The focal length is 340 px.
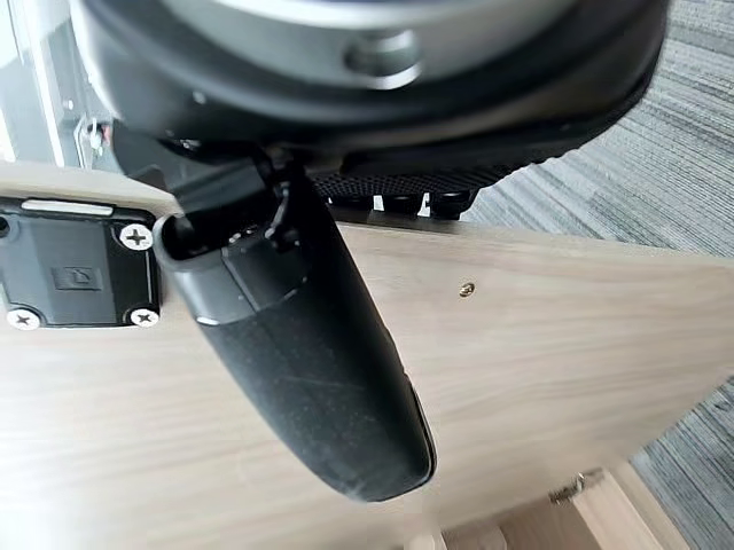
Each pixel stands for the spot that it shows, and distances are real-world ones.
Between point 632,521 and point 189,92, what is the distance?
791 millimetres

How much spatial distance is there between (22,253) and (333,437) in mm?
93

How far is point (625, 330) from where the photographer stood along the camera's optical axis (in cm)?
24.9

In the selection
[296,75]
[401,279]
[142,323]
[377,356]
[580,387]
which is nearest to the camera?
[296,75]

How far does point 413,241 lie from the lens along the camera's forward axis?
0.145 meters

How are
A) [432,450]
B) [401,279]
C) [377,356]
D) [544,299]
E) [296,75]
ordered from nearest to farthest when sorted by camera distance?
[296,75]
[377,356]
[432,450]
[401,279]
[544,299]

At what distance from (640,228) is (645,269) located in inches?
23.06

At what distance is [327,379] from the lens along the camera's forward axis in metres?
0.063

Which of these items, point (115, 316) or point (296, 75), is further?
point (115, 316)

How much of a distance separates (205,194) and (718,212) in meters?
0.795

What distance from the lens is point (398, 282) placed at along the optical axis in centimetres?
15.7

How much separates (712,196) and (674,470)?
0.466 meters

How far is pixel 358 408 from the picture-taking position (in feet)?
0.224

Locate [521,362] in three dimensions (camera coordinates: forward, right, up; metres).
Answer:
(0.238, 0.107, -0.052)

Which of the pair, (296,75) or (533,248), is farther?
(533,248)

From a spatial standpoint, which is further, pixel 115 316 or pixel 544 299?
pixel 544 299

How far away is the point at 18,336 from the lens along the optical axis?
0.116 meters

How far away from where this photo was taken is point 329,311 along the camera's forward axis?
60 mm

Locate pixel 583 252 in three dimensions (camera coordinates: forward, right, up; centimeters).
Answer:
(18.3, 11.5, 1.8)

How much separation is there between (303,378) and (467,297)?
13.4 cm

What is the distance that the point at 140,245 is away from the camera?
99 mm

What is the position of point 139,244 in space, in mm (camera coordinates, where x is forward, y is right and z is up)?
(98, -63, 12)

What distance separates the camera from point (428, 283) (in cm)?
16.4
